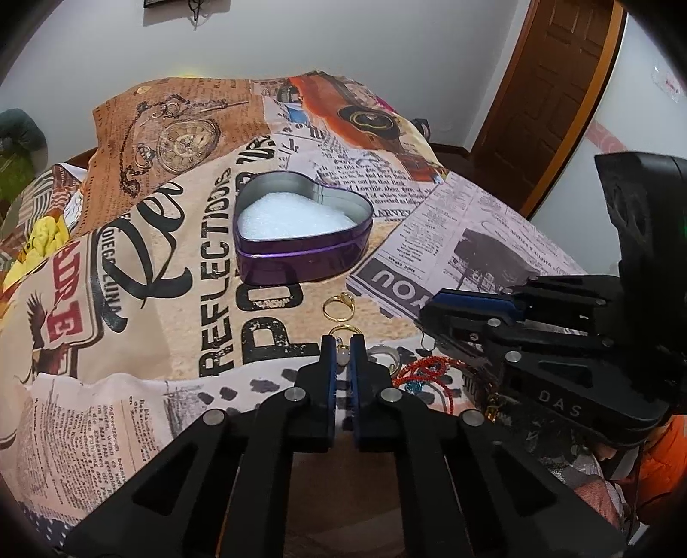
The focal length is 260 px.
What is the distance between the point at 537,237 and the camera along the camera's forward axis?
0.264 m

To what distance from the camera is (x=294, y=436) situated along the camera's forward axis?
0.217ft

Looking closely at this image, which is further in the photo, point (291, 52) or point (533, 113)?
point (533, 113)

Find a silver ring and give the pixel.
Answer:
[382,350]

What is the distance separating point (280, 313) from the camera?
0.147 meters

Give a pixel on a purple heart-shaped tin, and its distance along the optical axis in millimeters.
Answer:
(301, 253), 153 millimeters

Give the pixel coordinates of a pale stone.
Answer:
(344, 354)

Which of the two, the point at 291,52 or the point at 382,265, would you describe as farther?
the point at 291,52

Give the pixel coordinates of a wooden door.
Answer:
(550, 86)

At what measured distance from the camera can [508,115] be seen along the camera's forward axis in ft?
4.625

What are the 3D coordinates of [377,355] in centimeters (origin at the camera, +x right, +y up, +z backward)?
(1.8, -4.3, -13.9)

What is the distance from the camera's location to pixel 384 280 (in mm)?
186

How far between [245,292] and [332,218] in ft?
0.267

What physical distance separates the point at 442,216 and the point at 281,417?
24.6 centimetres

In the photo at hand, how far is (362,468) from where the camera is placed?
0.297ft

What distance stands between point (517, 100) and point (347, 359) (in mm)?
2159

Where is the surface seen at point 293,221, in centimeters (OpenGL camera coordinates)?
(-3.6, 3.9, -18.3)

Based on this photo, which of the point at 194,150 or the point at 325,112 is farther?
the point at 325,112

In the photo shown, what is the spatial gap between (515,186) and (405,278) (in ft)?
6.475

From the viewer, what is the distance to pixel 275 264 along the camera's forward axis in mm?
151

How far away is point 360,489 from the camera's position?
81 mm
